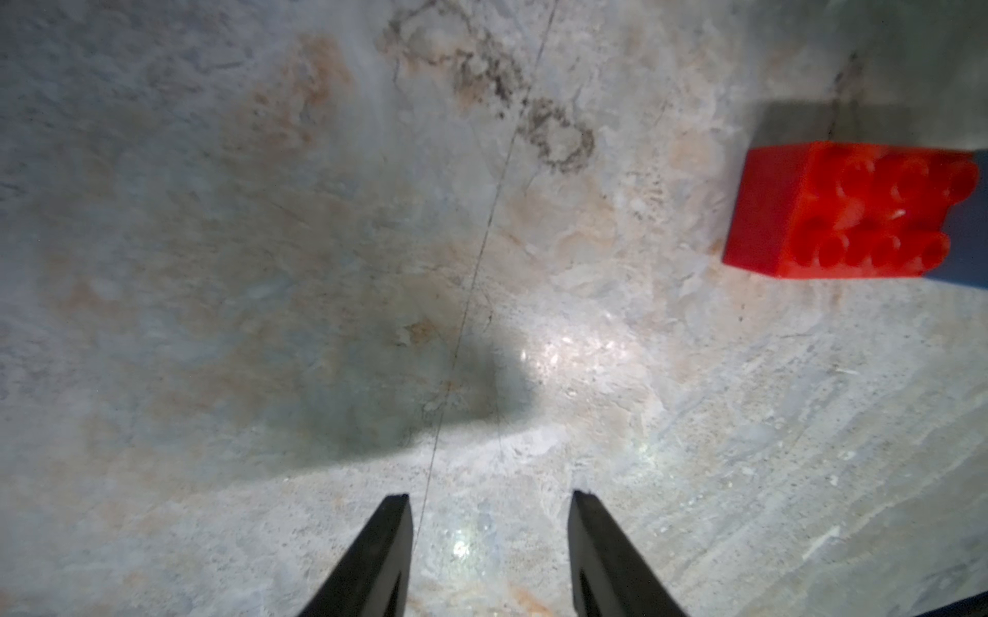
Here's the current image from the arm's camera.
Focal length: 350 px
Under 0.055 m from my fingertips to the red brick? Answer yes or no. no
